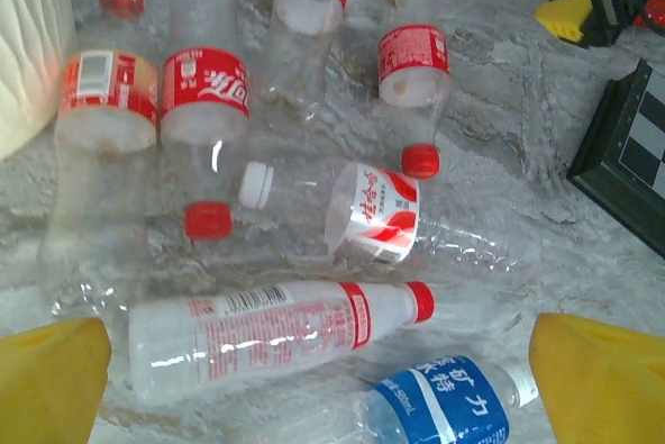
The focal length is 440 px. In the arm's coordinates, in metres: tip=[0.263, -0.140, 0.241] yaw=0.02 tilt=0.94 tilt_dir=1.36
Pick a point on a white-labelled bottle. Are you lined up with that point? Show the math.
White-labelled bottle: at (272, 332)
Going straight down, the gripper lands at: (225, 371)
Gap right in the picture ~ 0.025 m
Gap up in the picture ~ 0.021 m
Picture right, in the arm's axes = (cos(yaw), sin(yaw)) = (cos(0.02), sin(0.02)) = (1.000, 0.020)
Picture up, in the arm's axes = (-sin(yaw), cos(yaw)) = (-0.020, 1.000)
Move = gap right * picture right + gap up * picture up = 0.025 * (1.000, 0.020) + 0.021 * (-0.020, 1.000) = (0.025, 0.022) m
New position = tip + move = (0.263, -0.140) + (0.025, 0.022) = (0.288, -0.118) m
Distance to move = sqrt(0.025**2 + 0.022**2) = 0.033 m
Lined up (within 0.02 m)? 0.033 >= 0.02, so no
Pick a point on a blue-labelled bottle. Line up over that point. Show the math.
Blue-labelled bottle: at (440, 405)
Going straight down, the gripper lands at: (225, 371)
Gap right in the picture ~ 0.129 m
Gap up in the picture ~ -0.018 m
Picture right, in the arm's axes = (cos(yaw), sin(yaw)) = (cos(0.02), sin(0.02)) = (1.000, 0.020)
Picture up, in the arm's axes = (-sin(yaw), cos(yaw)) = (-0.020, 1.000)
Move = gap right * picture right + gap up * picture up = 0.129 * (1.000, 0.020) + (-0.018) * (-0.020, 1.000) = (0.129, -0.015) m
New position = tip + move = (0.263, -0.140) + (0.129, -0.015) = (0.392, -0.155) m
Distance to move = sqrt(0.129**2 + (-0.015)**2) = 0.130 m
Already lined up (within 0.02 m)? 0.130 >= 0.02, so no
